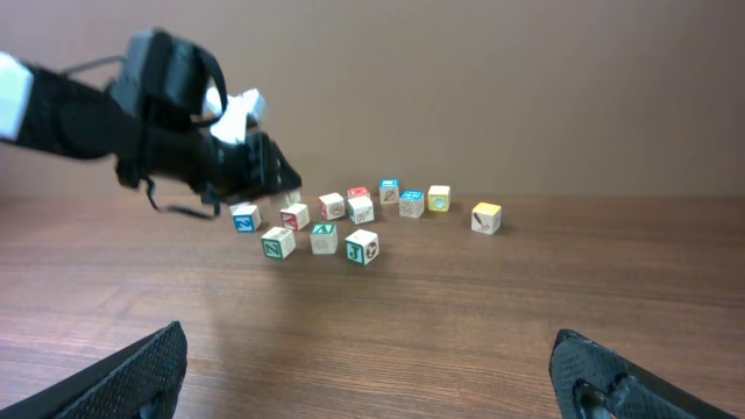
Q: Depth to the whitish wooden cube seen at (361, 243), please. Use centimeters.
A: 45.5 centimeters
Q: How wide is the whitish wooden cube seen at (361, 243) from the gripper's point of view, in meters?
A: 0.040 meters
